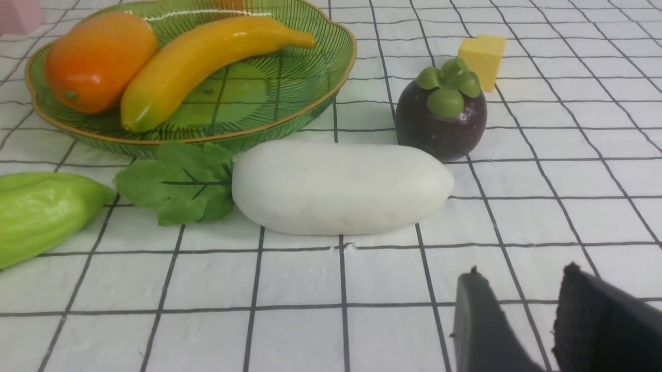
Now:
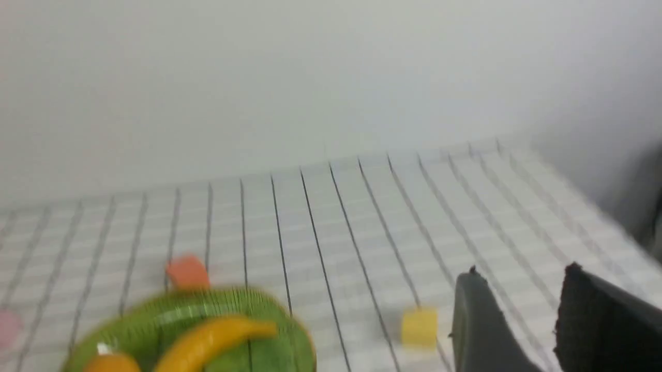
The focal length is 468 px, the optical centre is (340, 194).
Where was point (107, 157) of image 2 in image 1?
out of view
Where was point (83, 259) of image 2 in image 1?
out of view
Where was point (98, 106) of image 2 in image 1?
out of view
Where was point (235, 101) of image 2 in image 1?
out of view
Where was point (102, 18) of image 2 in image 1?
out of view
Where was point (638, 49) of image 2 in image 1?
out of view
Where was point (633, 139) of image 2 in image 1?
out of view
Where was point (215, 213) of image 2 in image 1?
out of view
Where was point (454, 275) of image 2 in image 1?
[524, 41]
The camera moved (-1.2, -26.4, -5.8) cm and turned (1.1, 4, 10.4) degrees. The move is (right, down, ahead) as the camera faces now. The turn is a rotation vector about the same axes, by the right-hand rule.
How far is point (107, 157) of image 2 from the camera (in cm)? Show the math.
In image 1: out of view, so can't triangulate
Depth ~ 66.5 cm
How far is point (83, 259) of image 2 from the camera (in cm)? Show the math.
In image 1: out of view, so can't triangulate
Depth ~ 61.3 cm
